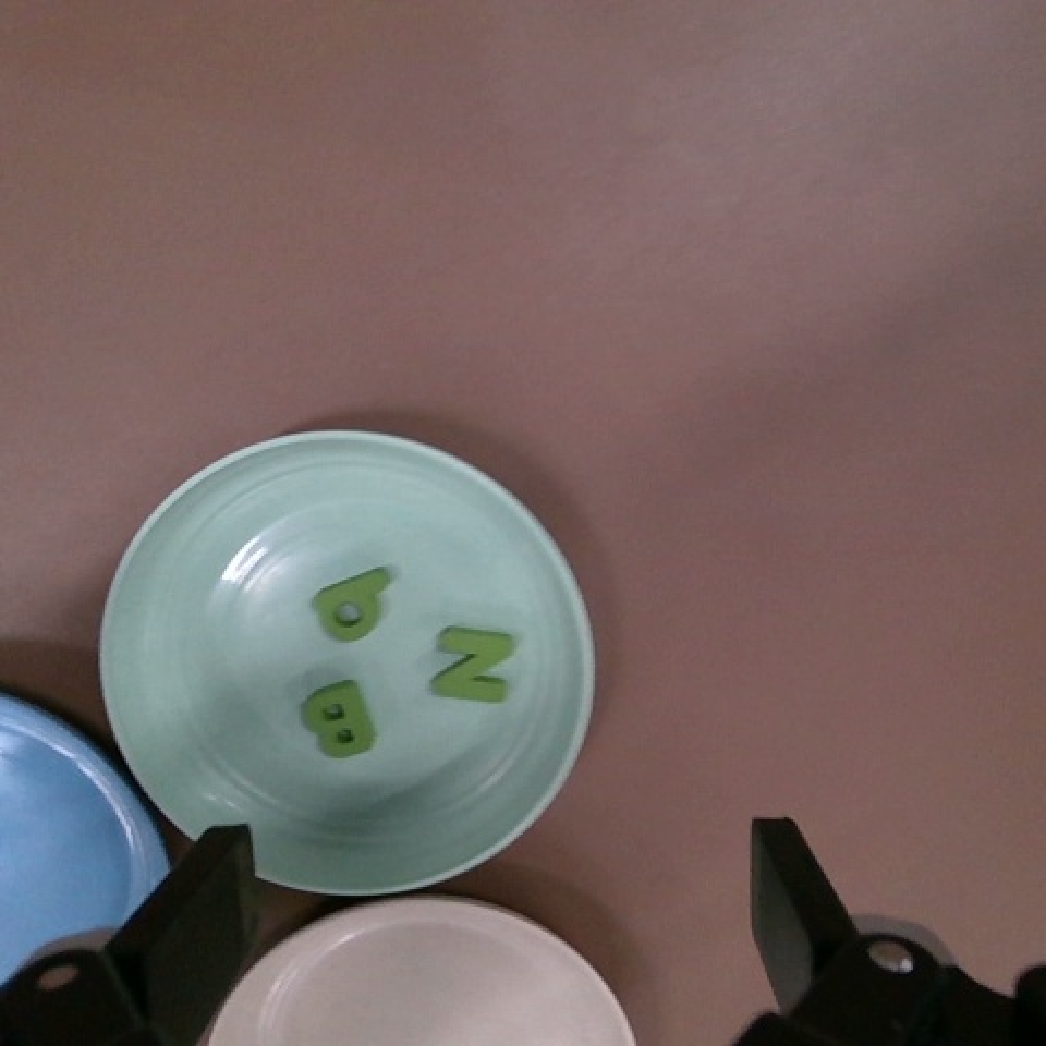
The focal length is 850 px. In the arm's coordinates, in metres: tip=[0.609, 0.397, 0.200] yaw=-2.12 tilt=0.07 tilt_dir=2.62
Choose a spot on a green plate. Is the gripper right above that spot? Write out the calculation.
Green plate: at (347, 633)
Going straight down, the gripper lands at: (531, 584)
Error right in the image ≈ -0.077 m
Error up in the image ≈ -0.019 m
Image right, in the arm's axes = (cos(yaw), sin(yaw)) = (cos(-2.12), sin(-2.12)) = (-0.522, -0.853)
Image up, in the arm's axes = (-sin(yaw), cos(yaw)) = (0.853, -0.522)
Move = error right × image right + error up × image up = -0.077 × (-0.522, -0.853) + (-0.019) × (0.853, -0.522) = (0.024, 0.076) m
Target = tip + move = (0.609, 0.397) + (0.024, 0.076) = (0.633, 0.473) m
Distance to move = √(0.024² + 0.076²) = 0.080 m
Lined up (within 0.02 m)? 0.080 ≥ 0.02, so no
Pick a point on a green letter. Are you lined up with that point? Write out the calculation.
Green letter: at (487, 648)
Going straight down, the gripper lands at: (531, 584)
Error right in the image ≈ -0.019 m
Error up in the image ≈ -0.028 m
Image right, in the arm's axes = (cos(yaw), sin(yaw)) = (cos(-2.12), sin(-2.12)) = (-0.522, -0.853)
Image up, in the arm's axes = (-sin(yaw), cos(yaw)) = (0.853, -0.522)
Move = error right × image right + error up × image up = -0.019 × (-0.522, -0.853) + (-0.028) × (0.853, -0.522) = (-0.014, 0.031) m
Target = tip + move = (0.609, 0.397) + (-0.014, 0.031) = (0.595, 0.428) m
Distance to move = √((-0.014)² + 0.031²) = 0.034 m
Lined up (within 0.02 m)? 0.034 ≥ 0.02, so no
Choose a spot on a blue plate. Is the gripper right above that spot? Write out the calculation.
Blue plate: at (7, 844)
Going straight down, the gripper lands at: (531, 584)
Error right in the image ≈ -0.235 m
Error up in the image ≈ -0.117 m
Image right, in the arm's axes = (cos(yaw), sin(yaw)) = (cos(-2.12), sin(-2.12)) = (-0.522, -0.853)
Image up, in the arm's axes = (-sin(yaw), cos(yaw)) = (0.853, -0.522)
Move = error right × image right + error up × image up = -0.235 × (-0.522, -0.853) + (-0.117) × (0.853, -0.522) = (0.023, 0.262) m
Target = tip + move = (0.609, 0.397) + (0.023, 0.262) = (0.632, 0.659) m
Distance to move = √(0.023² + 0.262²) = 0.263 m
Lined up (within 0.02 m)? 0.263 ≥ 0.02, so no
